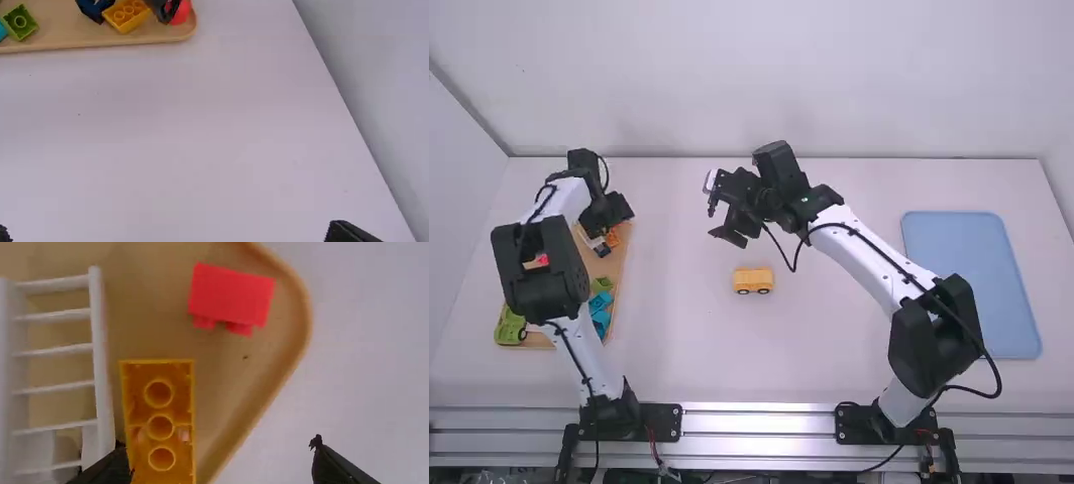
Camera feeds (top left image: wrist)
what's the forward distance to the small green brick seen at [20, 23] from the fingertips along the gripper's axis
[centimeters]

33.0 centimeters

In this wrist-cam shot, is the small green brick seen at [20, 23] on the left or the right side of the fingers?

left

